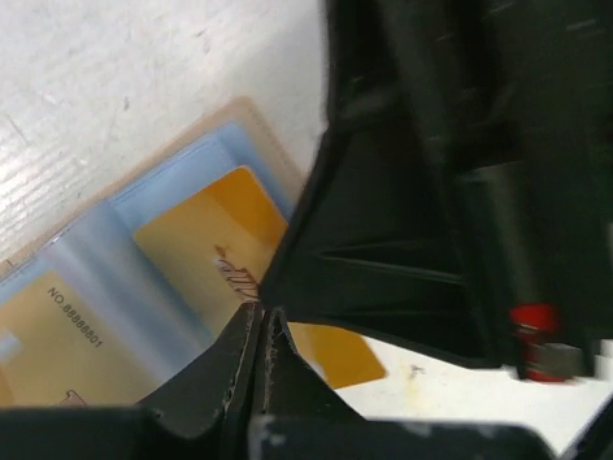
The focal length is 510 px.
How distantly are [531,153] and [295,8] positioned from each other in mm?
151

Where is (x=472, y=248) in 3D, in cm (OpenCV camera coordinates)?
(3.1, 0.4, 9.9)

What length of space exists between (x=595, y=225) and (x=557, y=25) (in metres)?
0.030

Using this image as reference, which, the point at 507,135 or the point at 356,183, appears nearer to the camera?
the point at 507,135

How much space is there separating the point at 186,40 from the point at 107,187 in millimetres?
60

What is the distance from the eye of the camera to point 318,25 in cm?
20.9

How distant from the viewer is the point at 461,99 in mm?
86

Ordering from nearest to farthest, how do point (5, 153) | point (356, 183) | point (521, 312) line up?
point (521, 312) → point (356, 183) → point (5, 153)

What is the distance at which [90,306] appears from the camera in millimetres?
162

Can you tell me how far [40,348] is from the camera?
0.154 m

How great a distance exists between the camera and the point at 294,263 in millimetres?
145

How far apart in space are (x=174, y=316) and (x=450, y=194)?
0.379 feet

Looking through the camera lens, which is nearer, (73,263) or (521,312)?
(521,312)

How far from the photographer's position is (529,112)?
0.250 feet

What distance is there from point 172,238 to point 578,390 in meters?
0.242

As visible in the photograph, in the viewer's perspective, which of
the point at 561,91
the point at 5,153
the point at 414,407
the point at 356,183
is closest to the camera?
the point at 561,91

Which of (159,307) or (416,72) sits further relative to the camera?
(159,307)

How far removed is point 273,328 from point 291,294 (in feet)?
0.104

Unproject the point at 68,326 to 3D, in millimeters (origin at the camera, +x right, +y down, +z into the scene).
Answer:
(-76, 31, 158)

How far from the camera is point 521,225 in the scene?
89mm

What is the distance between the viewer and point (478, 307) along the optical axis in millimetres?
105

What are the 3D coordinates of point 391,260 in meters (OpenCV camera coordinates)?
(0.020, 0.007, 0.123)

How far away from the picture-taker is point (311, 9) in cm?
20.7
